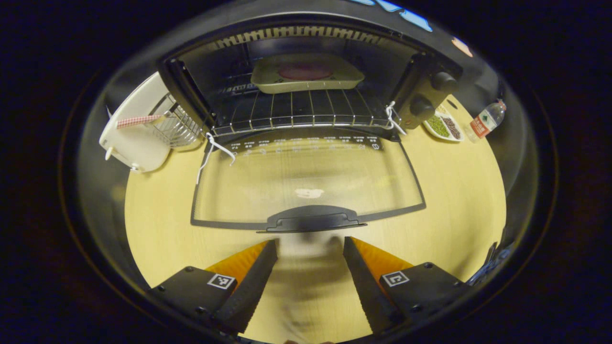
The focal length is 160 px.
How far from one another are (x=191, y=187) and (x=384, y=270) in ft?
0.884

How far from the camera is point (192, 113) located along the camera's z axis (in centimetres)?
14.0

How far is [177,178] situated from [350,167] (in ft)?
0.947

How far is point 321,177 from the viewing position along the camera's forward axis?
195 millimetres

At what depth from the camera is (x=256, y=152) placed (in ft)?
0.690

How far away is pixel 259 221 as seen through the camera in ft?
0.566

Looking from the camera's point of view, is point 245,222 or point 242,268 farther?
point 245,222

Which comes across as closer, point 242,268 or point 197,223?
point 242,268

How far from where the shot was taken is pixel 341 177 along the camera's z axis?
194 mm

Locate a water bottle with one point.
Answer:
(485, 119)

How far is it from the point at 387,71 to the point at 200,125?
268mm

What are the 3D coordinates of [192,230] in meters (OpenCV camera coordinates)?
(-0.168, 0.094, 0.166)

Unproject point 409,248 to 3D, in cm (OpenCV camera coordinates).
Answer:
(14.5, 11.7, 15.2)

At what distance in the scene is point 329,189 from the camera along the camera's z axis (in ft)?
0.615

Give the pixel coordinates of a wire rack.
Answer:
(296,112)

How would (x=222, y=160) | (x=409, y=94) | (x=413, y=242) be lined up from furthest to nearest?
(x=222, y=160), (x=413, y=242), (x=409, y=94)

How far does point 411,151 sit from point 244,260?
286 millimetres

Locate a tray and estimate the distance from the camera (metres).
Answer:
(306, 79), 0.172 metres

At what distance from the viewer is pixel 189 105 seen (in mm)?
125

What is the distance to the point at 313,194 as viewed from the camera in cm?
18.5

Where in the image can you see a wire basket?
[177, 126]
